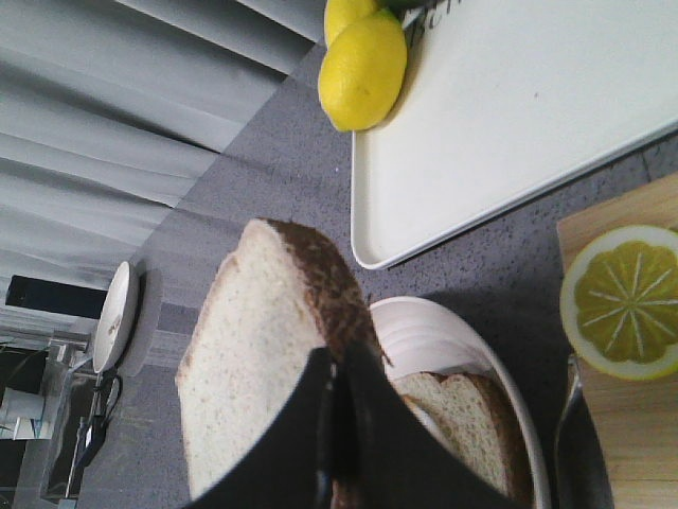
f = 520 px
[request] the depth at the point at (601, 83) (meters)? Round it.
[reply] Somewhere near 0.26 meters.
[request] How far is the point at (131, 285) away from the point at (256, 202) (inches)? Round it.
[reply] 19 inches or so.
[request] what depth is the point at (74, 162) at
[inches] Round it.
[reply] Roughly 32 inches.
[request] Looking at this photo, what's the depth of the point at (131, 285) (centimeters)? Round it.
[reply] The depth is 98 centimeters.
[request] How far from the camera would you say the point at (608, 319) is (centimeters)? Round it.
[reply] It's 20 centimeters away.
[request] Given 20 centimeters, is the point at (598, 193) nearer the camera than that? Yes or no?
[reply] no
